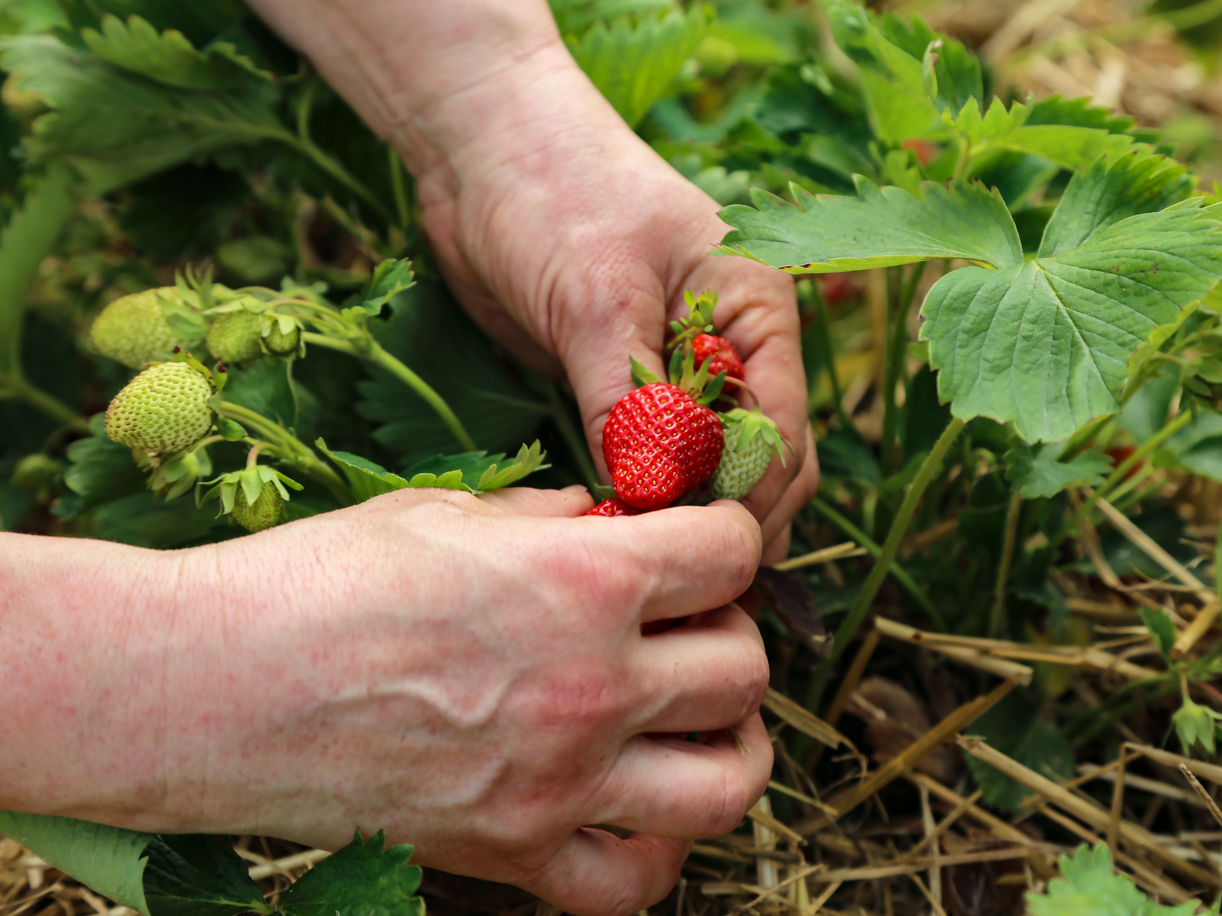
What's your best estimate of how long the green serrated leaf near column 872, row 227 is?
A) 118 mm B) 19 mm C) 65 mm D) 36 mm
C
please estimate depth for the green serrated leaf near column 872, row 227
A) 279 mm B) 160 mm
A
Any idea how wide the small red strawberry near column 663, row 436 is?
27 mm.
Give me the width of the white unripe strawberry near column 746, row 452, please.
15 mm.
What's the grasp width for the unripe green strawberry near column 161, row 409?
19 mm.
